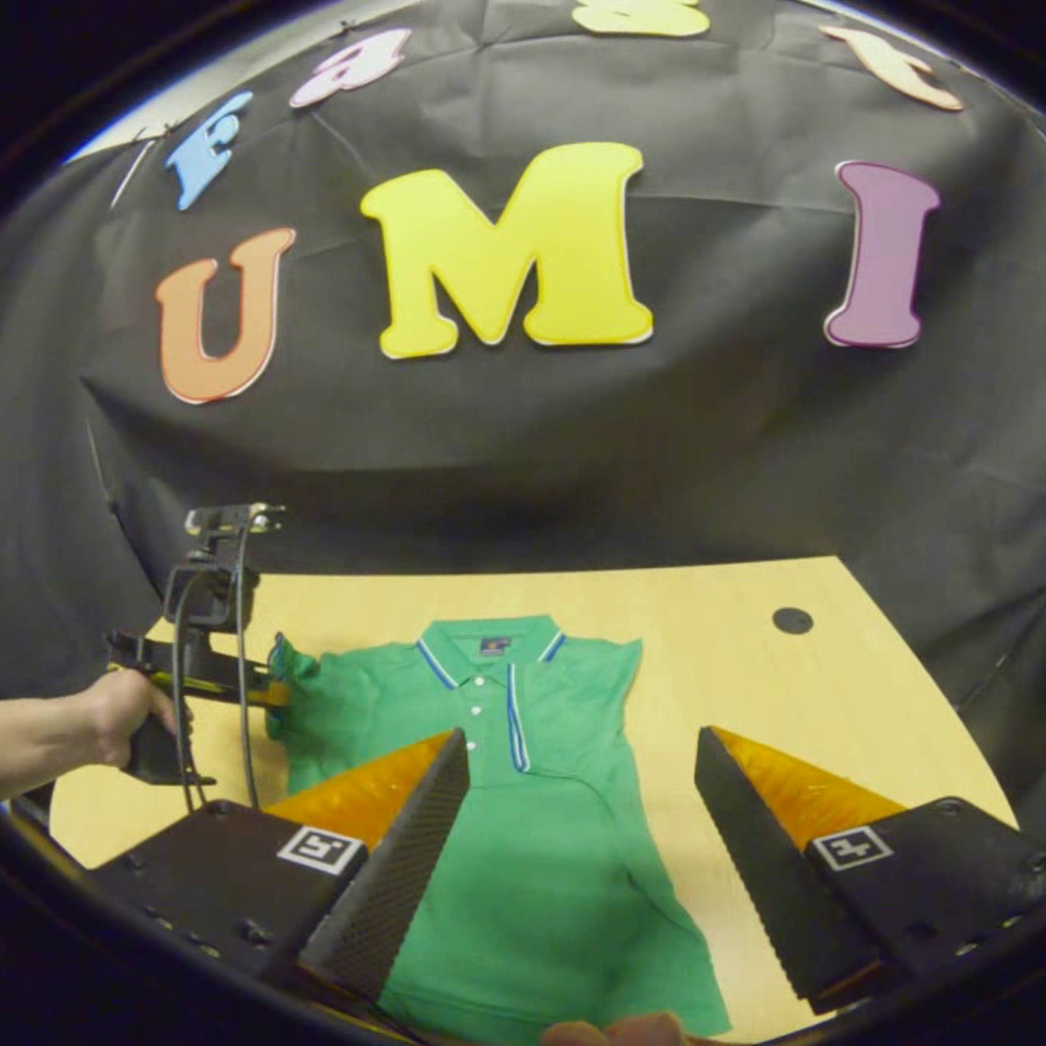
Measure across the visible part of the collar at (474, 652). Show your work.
Physical span ≈ 15.1 cm
Opposite edges: (422, 655), (558, 648)
Span in the image = √((558 − 422)² + (655 − 648)²) = 136 px
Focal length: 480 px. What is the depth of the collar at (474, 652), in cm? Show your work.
Distance from the camera = focal length × physical span ÷ span in the image = 480 × 15.1 ÷ 136 = 53.3 cm
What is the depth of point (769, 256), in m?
0.416
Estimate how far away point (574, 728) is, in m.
0.411
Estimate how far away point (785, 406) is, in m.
0.545
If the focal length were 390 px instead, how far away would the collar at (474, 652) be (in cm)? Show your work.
Distance from the camera = focal length × physical span ÷ span in the image = 390 × 15.1 ÷ 136 = 43.3 cm
